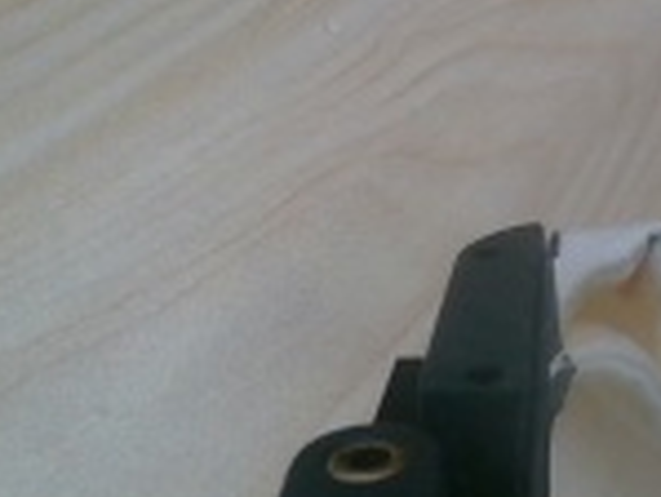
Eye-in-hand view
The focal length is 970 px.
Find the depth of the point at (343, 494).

6.7 cm.

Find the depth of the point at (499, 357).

7.7 cm.

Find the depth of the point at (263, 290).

15.8 cm.

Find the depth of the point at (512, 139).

18.5 cm.

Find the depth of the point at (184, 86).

17.4 cm.

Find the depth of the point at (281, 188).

16.8 cm.

